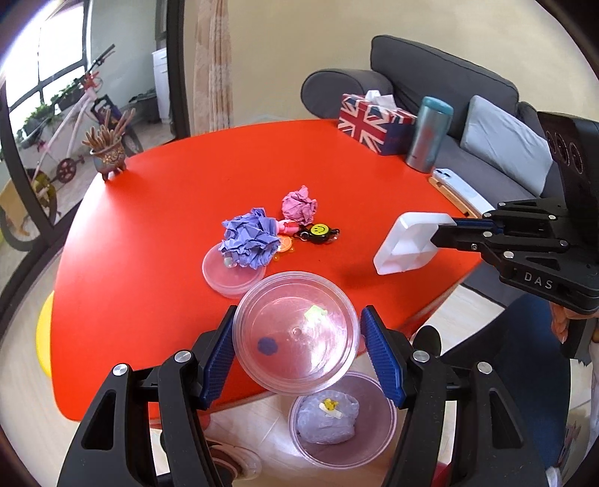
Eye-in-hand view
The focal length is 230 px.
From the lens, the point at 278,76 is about 1.345 m away.
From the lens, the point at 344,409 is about 0.494 m away.
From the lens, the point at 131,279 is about 0.205 m away.
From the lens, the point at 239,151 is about 0.397 m away.
